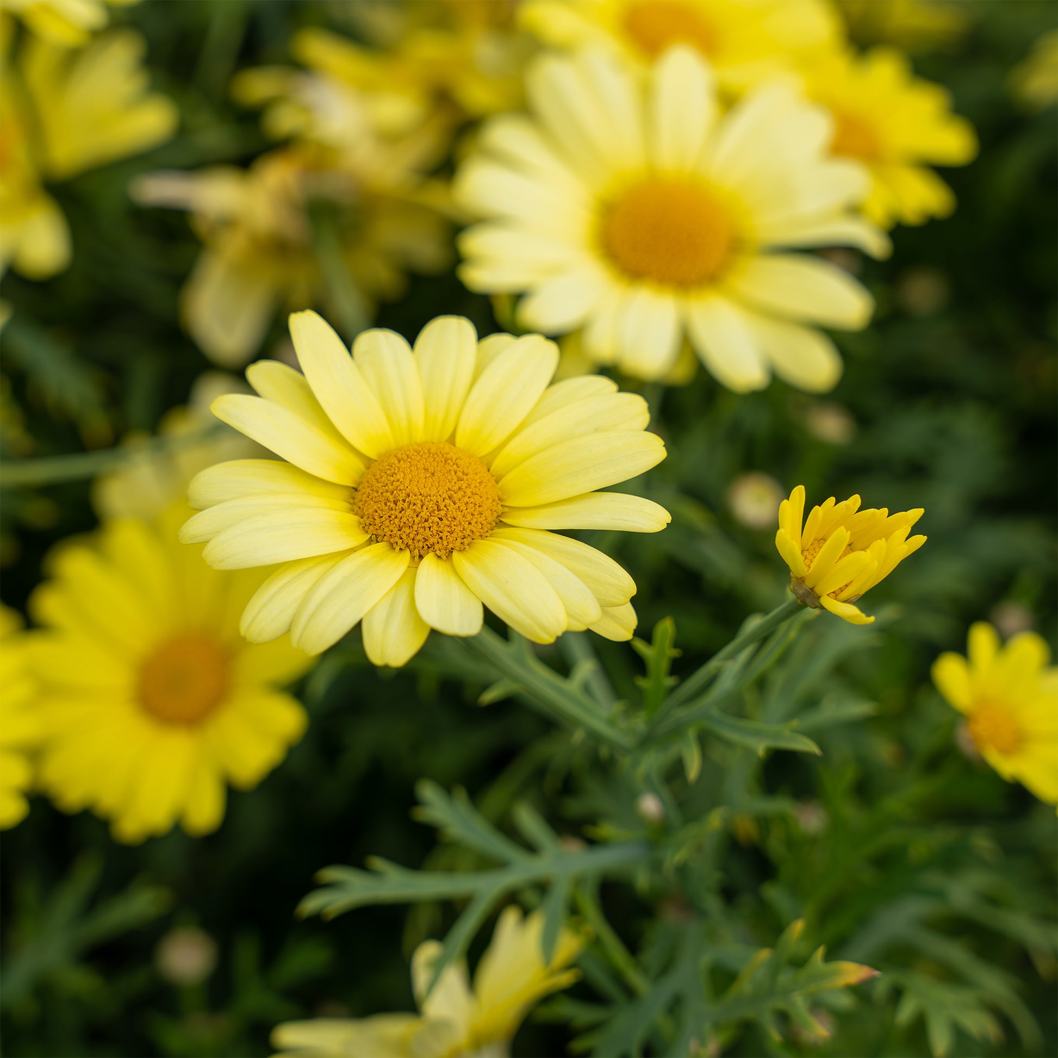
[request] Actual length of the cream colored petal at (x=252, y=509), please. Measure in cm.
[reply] 2.0
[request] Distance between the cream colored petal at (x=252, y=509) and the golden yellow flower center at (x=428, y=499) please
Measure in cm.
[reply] 2.1
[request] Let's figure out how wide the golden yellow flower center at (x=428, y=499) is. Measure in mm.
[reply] 18
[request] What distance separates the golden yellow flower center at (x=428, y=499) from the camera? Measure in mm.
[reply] 177
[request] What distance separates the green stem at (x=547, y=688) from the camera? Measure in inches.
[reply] 7.3
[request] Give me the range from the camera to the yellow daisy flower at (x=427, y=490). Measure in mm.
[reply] 177
